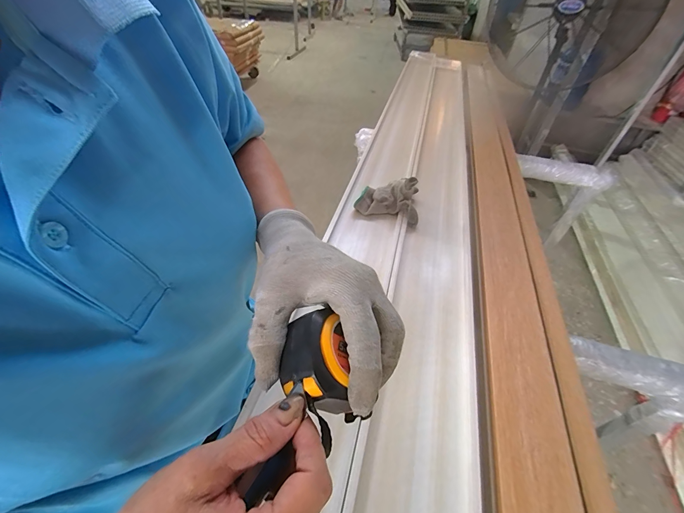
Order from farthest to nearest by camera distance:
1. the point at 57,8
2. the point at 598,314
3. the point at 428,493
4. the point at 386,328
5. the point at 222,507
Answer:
the point at 598,314 → the point at 428,493 → the point at 386,328 → the point at 222,507 → the point at 57,8

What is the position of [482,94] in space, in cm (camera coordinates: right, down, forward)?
(55.0, -63.3, 126.0)

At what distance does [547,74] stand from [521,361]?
2.126 m

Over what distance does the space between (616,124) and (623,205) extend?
0.805 m

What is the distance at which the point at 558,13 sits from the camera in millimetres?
1546

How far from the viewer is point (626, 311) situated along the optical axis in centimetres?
135.5

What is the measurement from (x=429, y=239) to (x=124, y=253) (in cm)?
49.5

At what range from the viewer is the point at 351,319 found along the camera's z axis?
0.201m

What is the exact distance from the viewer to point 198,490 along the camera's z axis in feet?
0.502

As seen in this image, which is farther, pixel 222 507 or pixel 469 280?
pixel 469 280

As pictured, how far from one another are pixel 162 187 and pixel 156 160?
15 mm

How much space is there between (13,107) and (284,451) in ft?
0.674

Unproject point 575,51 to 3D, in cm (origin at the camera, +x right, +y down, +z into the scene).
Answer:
(129.9, -114.3, 179.1)

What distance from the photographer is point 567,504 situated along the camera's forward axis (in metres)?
0.312

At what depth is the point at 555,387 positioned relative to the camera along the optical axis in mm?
402

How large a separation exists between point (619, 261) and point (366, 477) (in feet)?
5.824

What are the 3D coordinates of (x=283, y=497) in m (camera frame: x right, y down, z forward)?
(-0.029, 0.117, 0.157)

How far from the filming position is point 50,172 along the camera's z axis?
0.403 ft

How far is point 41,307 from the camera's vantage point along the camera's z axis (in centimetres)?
14.8

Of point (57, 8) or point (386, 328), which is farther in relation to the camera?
point (386, 328)

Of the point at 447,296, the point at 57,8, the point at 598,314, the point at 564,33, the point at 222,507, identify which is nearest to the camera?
the point at 57,8

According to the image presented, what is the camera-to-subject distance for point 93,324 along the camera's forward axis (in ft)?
0.550

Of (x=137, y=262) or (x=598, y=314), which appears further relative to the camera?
(x=598, y=314)
